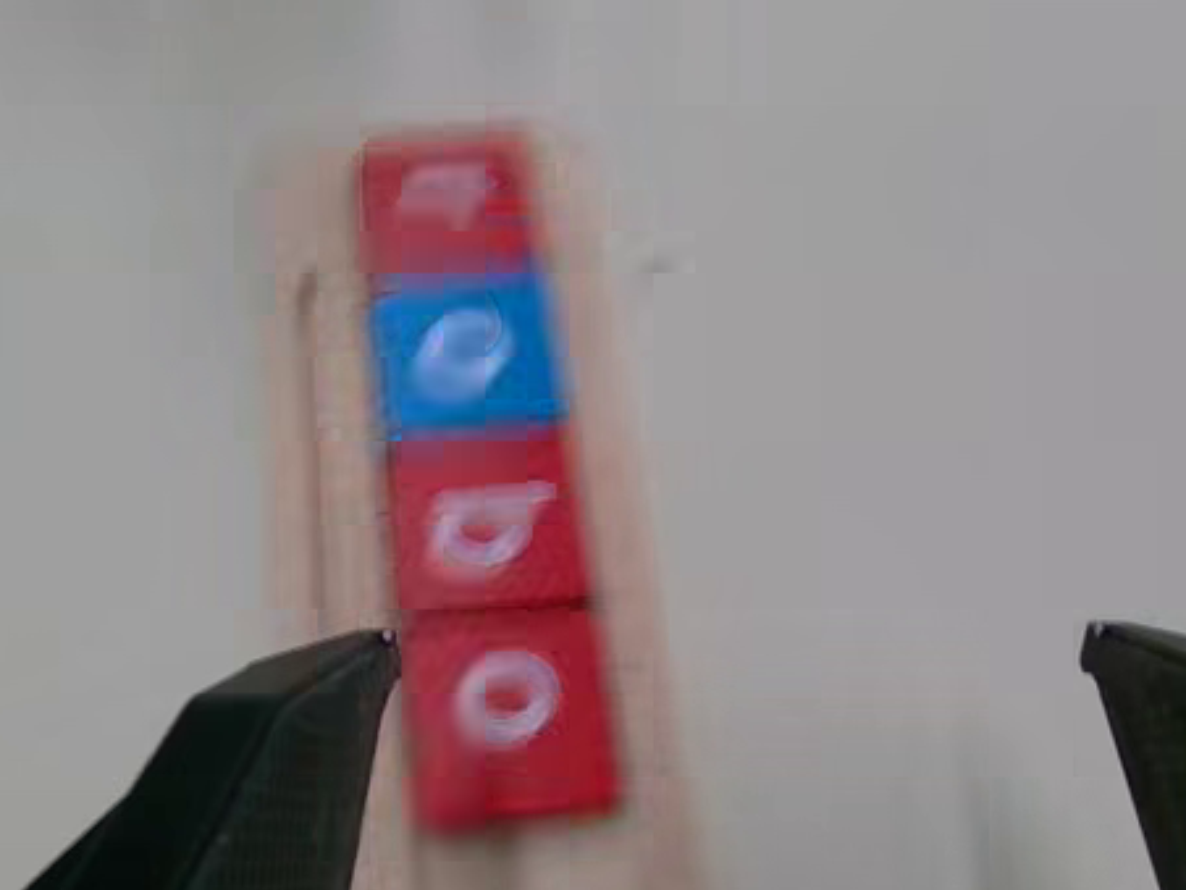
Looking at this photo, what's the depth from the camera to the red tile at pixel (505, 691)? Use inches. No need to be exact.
6 in
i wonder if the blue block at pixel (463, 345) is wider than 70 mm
no
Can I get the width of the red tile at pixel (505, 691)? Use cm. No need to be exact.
3 cm
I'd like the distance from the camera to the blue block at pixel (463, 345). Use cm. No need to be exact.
18 cm
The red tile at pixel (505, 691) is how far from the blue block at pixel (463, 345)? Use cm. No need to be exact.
6 cm
